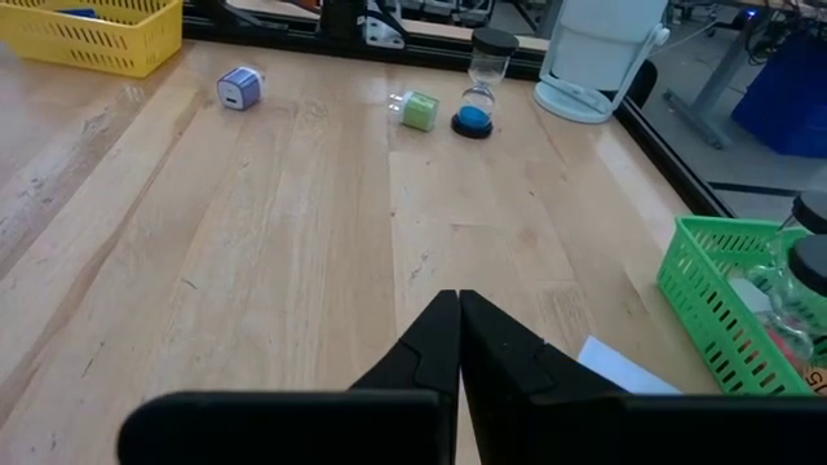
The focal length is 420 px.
If the purple block seen at (238,88) were pushed straight away from the green block seen at (419,110), which way would it move from the camera's view, right or left? -> left
If the blue-based hourglass were in the middle of the frame, which direction, left or right, would the camera turn to put the purple block seen at (238,88) there instead? -> left
